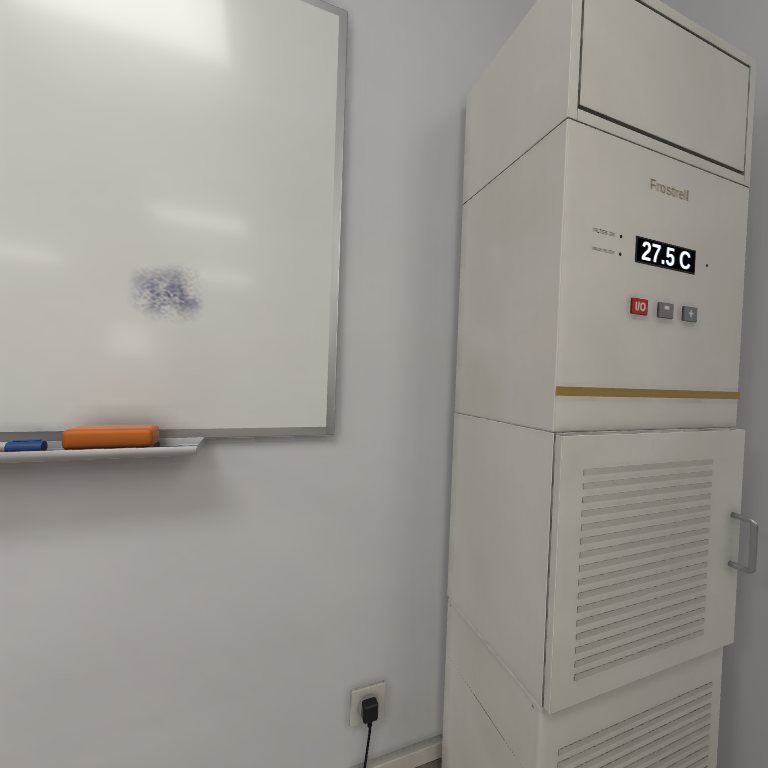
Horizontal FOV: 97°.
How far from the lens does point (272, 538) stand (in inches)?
28.10

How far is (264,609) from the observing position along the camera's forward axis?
713mm

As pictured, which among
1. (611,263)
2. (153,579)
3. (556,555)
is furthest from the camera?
(153,579)

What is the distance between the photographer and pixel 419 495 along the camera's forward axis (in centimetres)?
82.8

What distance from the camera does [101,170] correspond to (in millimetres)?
583

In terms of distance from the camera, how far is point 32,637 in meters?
0.584

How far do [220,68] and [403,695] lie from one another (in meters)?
1.409

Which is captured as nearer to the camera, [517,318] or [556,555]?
[556,555]

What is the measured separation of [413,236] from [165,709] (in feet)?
3.608

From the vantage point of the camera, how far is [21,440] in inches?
20.73

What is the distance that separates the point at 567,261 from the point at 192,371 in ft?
2.236

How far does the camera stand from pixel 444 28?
0.813m

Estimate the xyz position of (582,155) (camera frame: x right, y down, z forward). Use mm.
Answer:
(320, -368, 549)

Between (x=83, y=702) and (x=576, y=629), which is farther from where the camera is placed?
(x=83, y=702)

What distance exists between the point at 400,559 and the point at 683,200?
941 mm

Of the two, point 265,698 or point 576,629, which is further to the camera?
point 265,698

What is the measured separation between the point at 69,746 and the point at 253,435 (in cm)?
62.4

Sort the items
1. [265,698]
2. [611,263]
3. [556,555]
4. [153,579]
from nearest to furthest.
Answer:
[556,555]
[611,263]
[153,579]
[265,698]

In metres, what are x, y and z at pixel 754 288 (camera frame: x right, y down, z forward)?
(0.862, -0.222, 0.792)

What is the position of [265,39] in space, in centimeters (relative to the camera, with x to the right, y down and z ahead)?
(-23.1, -67.2, 66.4)

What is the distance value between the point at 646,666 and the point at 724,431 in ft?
1.533

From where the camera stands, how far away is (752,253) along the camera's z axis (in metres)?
0.797

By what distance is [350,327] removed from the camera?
0.757 m
